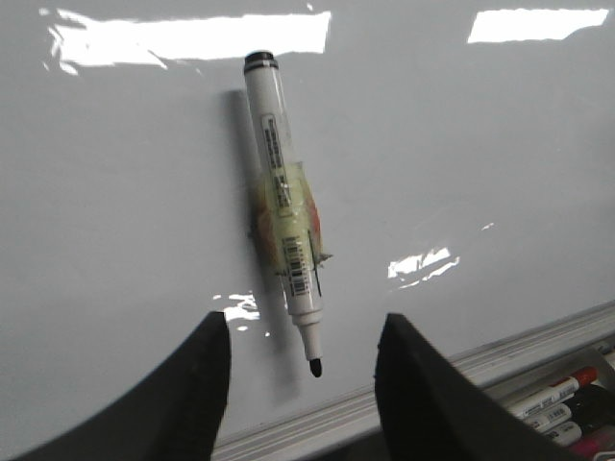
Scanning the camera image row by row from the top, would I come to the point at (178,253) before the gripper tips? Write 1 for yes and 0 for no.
1

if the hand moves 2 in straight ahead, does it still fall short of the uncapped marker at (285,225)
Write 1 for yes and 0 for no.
1

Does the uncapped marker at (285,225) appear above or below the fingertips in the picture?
above

